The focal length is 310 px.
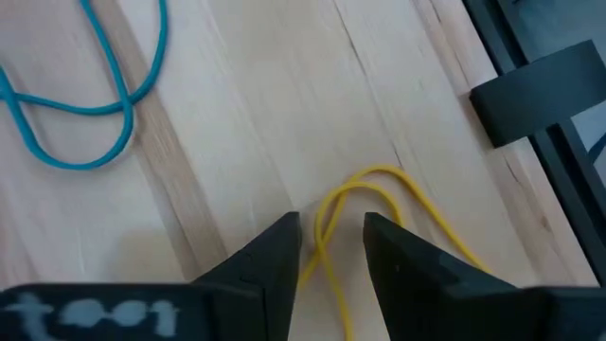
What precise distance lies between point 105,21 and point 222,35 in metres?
0.040

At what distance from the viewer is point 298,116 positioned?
11.0cm

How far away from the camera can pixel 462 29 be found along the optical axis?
120 millimetres

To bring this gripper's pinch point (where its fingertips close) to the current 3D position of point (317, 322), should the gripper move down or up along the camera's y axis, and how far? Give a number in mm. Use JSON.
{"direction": "down", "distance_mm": 32}

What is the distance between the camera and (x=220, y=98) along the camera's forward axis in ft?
0.351

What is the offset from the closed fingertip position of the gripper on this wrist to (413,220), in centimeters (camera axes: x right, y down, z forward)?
(2.9, -0.2, 0.1)

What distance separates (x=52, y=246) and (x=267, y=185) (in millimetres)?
71

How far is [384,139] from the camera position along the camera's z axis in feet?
0.368

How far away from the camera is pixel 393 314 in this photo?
81 mm

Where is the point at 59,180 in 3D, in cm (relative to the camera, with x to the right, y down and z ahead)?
(-8.0, 0.2, 9.9)

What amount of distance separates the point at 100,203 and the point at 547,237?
0.161 metres

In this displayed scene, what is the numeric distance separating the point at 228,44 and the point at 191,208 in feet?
0.194

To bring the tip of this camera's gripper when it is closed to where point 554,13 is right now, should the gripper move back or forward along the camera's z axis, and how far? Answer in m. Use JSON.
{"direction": "forward", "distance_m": 0.018}

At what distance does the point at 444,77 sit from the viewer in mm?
117

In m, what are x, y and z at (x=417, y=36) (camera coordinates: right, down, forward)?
(0.043, -0.053, 0.117)

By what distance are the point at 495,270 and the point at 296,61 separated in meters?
0.106

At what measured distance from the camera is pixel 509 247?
114 millimetres

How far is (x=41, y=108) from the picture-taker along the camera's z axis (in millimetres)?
100

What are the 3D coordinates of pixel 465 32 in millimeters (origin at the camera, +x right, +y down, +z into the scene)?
(63, -55, 120)

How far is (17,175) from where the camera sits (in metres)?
0.098

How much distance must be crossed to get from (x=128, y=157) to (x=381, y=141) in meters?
0.088

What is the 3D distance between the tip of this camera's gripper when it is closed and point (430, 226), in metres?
0.035
